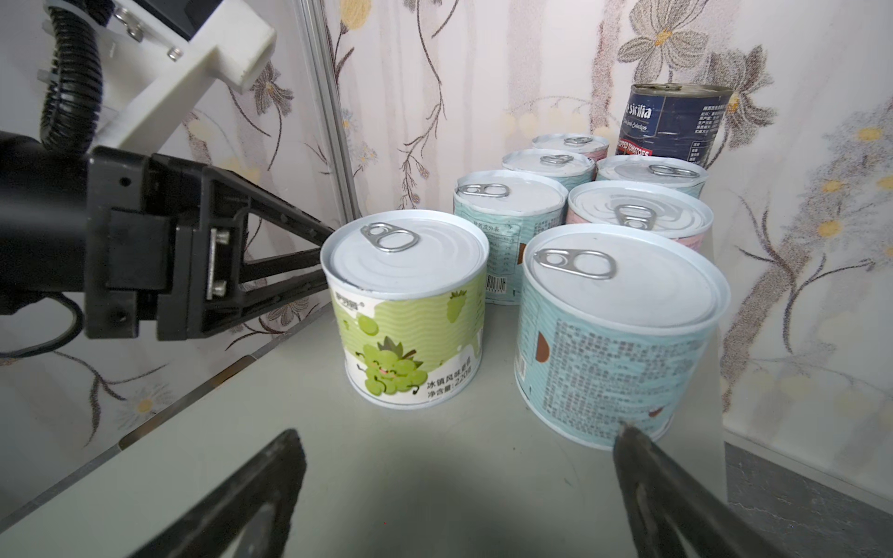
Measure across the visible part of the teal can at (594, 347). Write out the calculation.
Actual span ≈ 9.5 cm
Edges: (555, 431), (648, 232)
Apparent span = √((648 − 555)² + (431 − 232)²) = 220 px
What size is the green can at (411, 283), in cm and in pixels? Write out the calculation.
Actual span ≈ 9.2 cm
Edges: (395, 210), (438, 402)
Apparent span = √((438 − 395)² + (402 − 210)²) = 197 px
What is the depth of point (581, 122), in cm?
47.1
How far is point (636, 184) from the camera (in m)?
0.207
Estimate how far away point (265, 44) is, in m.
0.150
